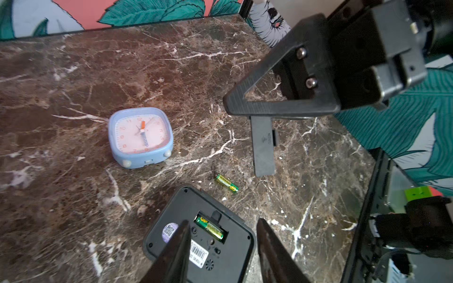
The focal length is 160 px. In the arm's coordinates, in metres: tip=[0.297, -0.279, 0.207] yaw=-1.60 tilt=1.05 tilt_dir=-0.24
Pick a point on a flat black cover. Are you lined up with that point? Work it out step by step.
Flat black cover: pixel (263, 147)
Where the gripper would land if it went straight down: (180, 235)
Gap right in the image ≈ 0.032 m
Gap up in the image ≈ 0.054 m
Image right, in the arm's axes = (cos(yaw), sin(yaw)) = (cos(-1.60), sin(-1.60)) = (-0.029, -1.000)
Image up, in the arm's axes = (-sin(yaw), cos(yaw)) = (1.000, -0.029)
Move = gap right × image right + gap up × image up = 0.032 × (-0.029, -1.000) + 0.054 × (1.000, -0.029) = (0.053, -0.034) m
Target = tip + move = (0.297, -0.279) + (0.053, -0.034) = (0.350, -0.313) m
Distance to move = √(0.053² + (-0.034)²) = 0.063 m
Lined up (within 0.02 m)? 0.063 ≥ 0.02, so no
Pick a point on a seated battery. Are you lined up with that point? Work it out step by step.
Seated battery: pixel (212, 226)
Where the gripper would land if it went straight down: (180, 235)
Gap right in the image ≈ 0.043 m
Gap up in the image ≈ 0.011 m
Image right, in the arm's axes = (cos(yaw), sin(yaw)) = (cos(-1.60), sin(-1.60)) = (-0.029, -1.000)
Image up, in the arm's axes = (-sin(yaw), cos(yaw)) = (1.000, -0.029)
Move = gap right × image right + gap up × image up = 0.043 × (-0.029, -1.000) + 0.011 × (1.000, -0.029) = (0.010, -0.043) m
Target = tip + move = (0.297, -0.279) + (0.010, -0.043) = (0.307, -0.322) m
Distance to move = √(0.010² + (-0.043)²) = 0.044 m
Lined up (within 0.02 m)? 0.044 ≥ 0.02, so no
